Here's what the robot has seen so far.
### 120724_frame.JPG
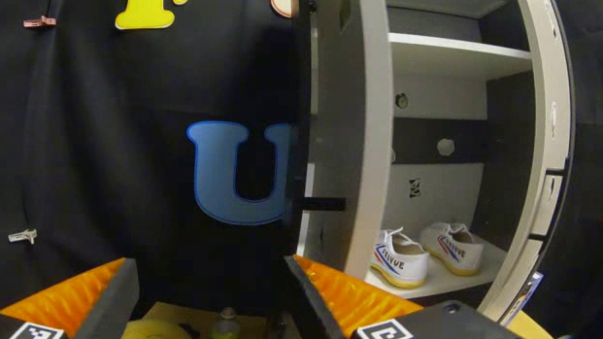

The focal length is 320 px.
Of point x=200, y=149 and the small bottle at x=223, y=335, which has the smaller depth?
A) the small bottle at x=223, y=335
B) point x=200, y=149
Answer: A)
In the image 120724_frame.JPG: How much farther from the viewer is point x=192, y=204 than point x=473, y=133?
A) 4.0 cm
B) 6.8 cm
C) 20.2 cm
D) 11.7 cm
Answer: D)
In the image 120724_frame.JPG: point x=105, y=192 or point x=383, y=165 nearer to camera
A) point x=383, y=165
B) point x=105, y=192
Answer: A)
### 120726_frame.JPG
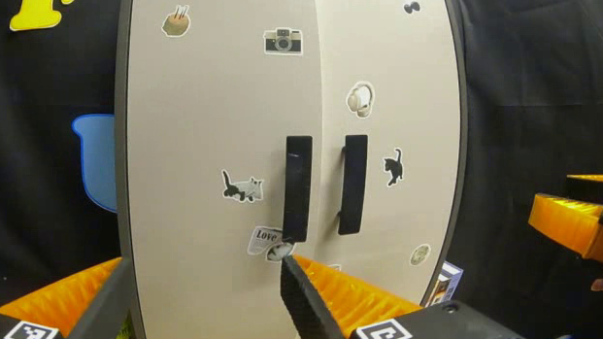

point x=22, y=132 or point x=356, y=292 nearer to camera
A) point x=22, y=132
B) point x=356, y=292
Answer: B)
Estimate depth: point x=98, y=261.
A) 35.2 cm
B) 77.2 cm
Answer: B)
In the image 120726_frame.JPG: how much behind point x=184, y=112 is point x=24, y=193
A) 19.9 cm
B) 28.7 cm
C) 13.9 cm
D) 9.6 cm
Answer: B)
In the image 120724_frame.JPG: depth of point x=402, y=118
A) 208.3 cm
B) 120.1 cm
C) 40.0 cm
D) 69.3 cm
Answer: D)
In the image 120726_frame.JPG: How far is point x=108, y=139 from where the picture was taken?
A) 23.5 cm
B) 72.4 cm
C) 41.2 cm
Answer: B)
